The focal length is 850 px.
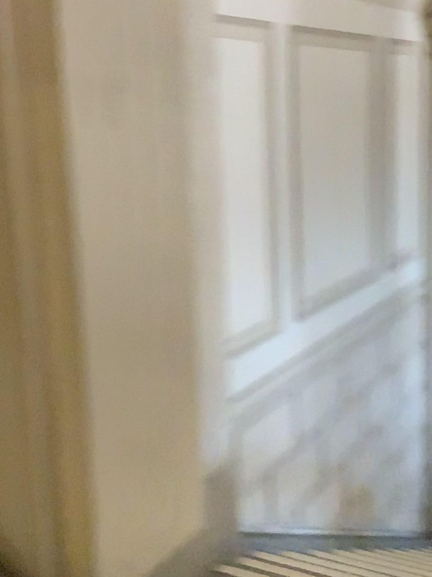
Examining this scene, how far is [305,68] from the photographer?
4.27m

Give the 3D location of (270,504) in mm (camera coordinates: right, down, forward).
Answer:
(264, 1058, 4227)

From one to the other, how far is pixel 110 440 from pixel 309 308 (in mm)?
2389

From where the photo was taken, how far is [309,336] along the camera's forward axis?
14.8ft

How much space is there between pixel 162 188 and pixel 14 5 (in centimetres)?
66

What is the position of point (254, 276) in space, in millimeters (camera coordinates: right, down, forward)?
(171, -53, 3868)

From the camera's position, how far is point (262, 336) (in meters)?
4.00

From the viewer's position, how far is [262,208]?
3.89 metres

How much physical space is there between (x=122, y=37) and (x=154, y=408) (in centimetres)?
103

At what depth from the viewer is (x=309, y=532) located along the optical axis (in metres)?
4.73

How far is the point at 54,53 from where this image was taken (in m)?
2.03

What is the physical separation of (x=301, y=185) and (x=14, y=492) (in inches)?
99.5

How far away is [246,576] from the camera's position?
2993 mm

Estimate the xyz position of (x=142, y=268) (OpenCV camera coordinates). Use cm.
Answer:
(-20, -5, 235)

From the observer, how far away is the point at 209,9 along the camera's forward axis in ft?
9.78

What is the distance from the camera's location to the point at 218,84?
3142 millimetres
